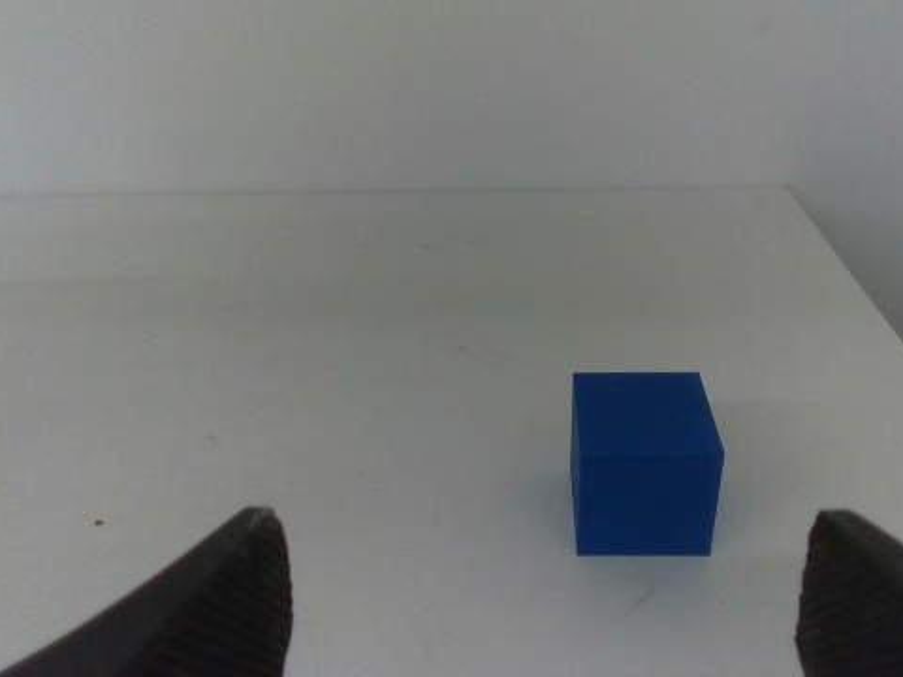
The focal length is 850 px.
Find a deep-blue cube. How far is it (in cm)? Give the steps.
Position in the image: (648, 454)
Edges: (647, 373), (647, 553)
Size in pixels = 553 - 373 = 180 px
Actual size ~ 6.8 cm
Distance = focal length * actual size / size in pixels = 850 * 6.8 / 180 = 32.1 cm
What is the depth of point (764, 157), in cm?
62.6
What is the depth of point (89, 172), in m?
0.640
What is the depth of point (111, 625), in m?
0.084
